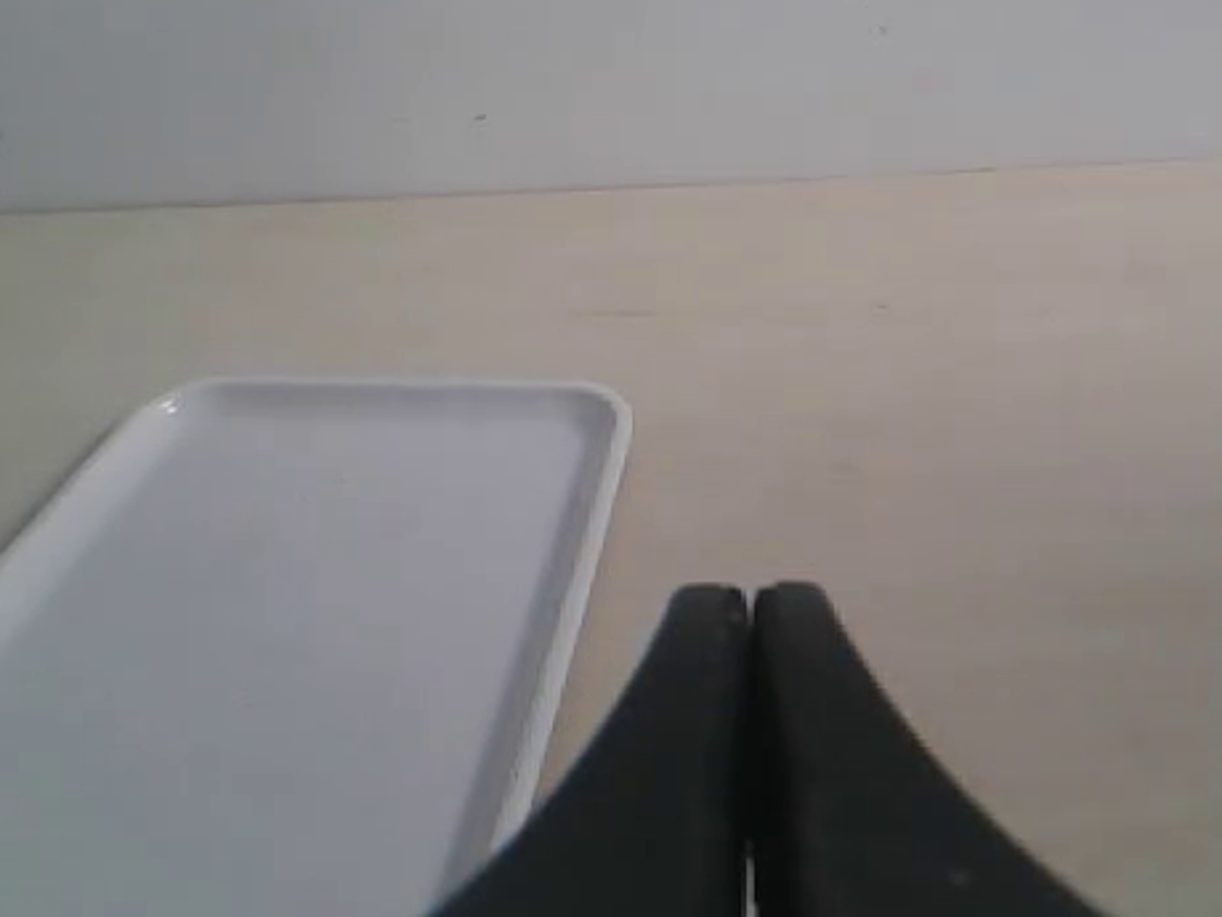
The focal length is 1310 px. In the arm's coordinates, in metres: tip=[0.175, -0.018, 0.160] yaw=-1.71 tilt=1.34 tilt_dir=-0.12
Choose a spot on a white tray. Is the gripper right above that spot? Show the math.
White tray: pixel (229, 716)
Spot straight below the gripper: below the image
Offset right in the image ≈ -0.154 m
Offset up in the image ≈ 0.170 m
Image right, in the arm's axes = (cos(yaw), sin(yaw)) = (cos(-1.71), sin(-1.71)) = (-0.139, -0.990)
Image up, in the arm's axes = (-sin(yaw), cos(yaw)) = (0.990, -0.139)
Move = offset right × image right + offset up × image up = -0.154 × (-0.139, -0.990) + 0.170 × (0.990, -0.139) = (0.190, 0.129) m
Goal = tip + move = (0.175, -0.018) + (0.190, 0.129) = (0.365, 0.111) m
Distance to move = √(0.190² + 0.129²) = 0.230 m
Lined up (within 0.02 m)? 0.230 ≥ 0.02, so no
